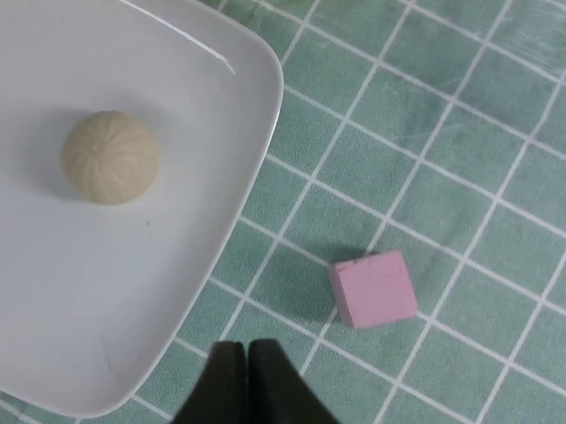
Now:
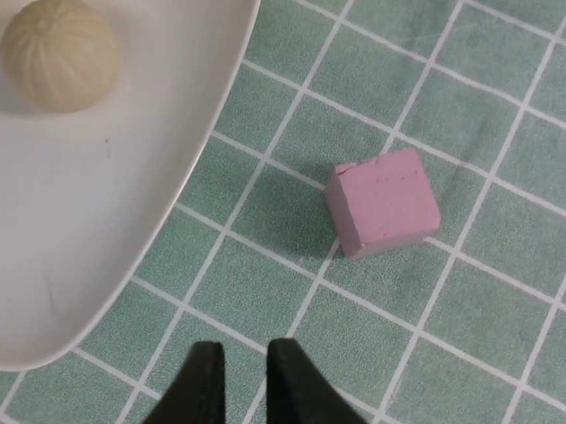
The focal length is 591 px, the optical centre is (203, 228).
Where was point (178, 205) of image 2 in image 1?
[207, 276]
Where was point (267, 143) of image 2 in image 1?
[281, 225]
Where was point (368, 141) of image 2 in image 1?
[365, 225]
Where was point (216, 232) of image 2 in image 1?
[237, 299]
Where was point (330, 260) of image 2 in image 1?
[329, 324]
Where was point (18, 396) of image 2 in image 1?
out of view
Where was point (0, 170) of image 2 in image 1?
[61, 244]
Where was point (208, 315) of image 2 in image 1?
hidden
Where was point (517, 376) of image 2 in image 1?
[473, 419]
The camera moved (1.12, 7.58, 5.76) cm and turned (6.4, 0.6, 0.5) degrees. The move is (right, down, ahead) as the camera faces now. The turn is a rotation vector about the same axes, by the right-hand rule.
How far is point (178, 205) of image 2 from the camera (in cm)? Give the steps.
Match in image 1: (207, 276)
Lens distortion: small
Corrected for the turn = (207, 276) rotated by (-6.4, -0.6, -0.5) degrees = (202, 343)
Parallax in y = 343 − 205 = 138 px
Pixels from centre = 343 − 228 = 115 px
Depth = (focal length × move down − pixels from centre × move ahead) / parallax = (591 × 7.58 − 115 × 5.76) / 138 = (4479.78 − 662.4) / 138 = 3817.38 / 138 = 27.7 cm
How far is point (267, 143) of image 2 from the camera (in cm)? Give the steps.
Match in image 1: (281, 225)
Lens distortion: small
Corrected for the turn = (281, 225) rotated by (-6.4, -0.6, -0.5) degrees = (275, 291)
Parallax in y = 291 − 143 = 148 px
Pixels from centre = 291 − 228 = 63 px
Depth = (focal length × move down − pixels from centre × move ahead) / parallax = (591 × 7.58 − 63 × 5.76) / 148 = (4479.78 − 362.88) / 148 = 4116.9 / 148 = 27.8 cm
